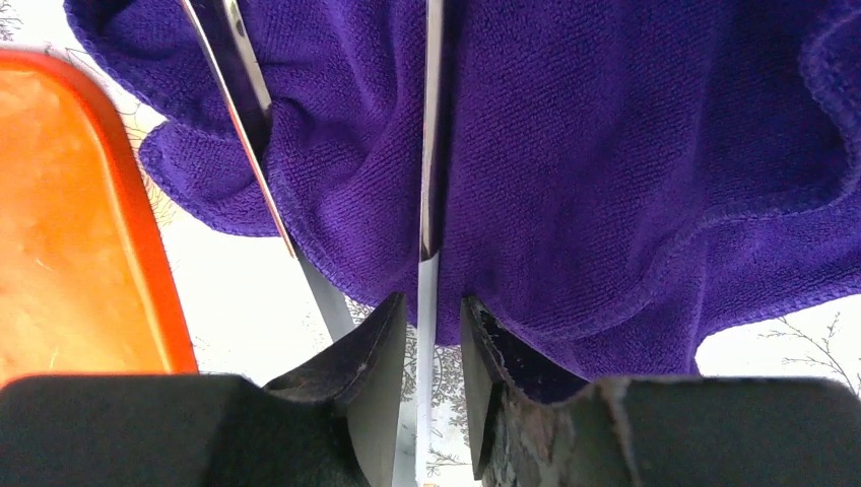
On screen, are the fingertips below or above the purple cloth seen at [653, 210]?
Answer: below
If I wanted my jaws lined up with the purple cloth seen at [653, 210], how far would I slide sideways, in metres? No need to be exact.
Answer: right 0.06 m
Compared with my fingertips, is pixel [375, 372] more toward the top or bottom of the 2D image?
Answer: bottom
